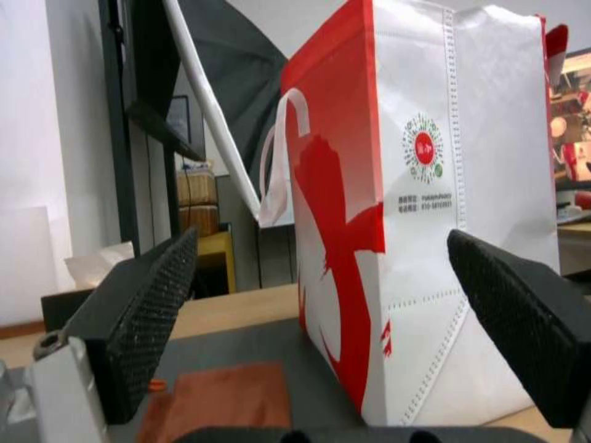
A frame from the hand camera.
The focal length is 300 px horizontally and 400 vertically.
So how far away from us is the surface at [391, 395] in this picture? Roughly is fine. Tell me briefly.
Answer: It's 240 mm away.
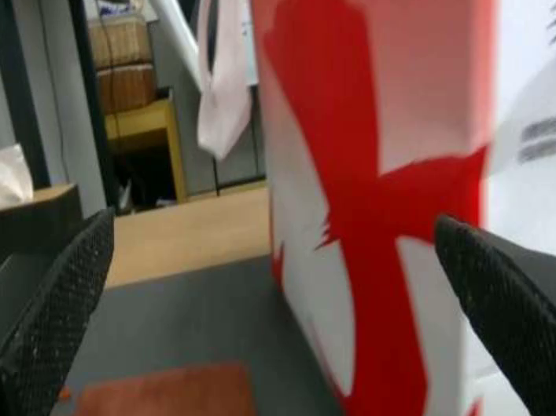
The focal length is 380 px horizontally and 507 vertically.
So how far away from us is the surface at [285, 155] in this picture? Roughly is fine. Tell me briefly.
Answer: It's 261 mm away.
